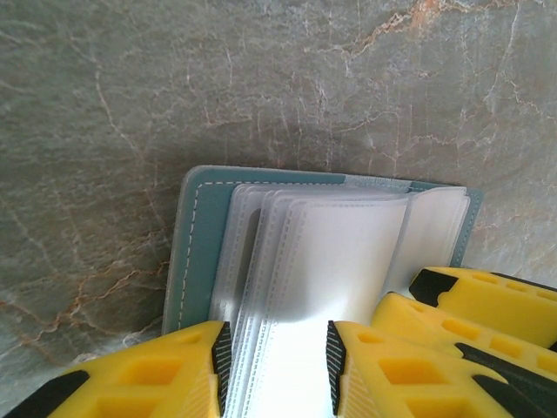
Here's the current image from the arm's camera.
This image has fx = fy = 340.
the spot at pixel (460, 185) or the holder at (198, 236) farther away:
spot at pixel (460, 185)
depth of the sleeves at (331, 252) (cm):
10.8
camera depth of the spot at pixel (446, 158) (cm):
15.4
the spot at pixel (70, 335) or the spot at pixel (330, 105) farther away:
spot at pixel (330, 105)
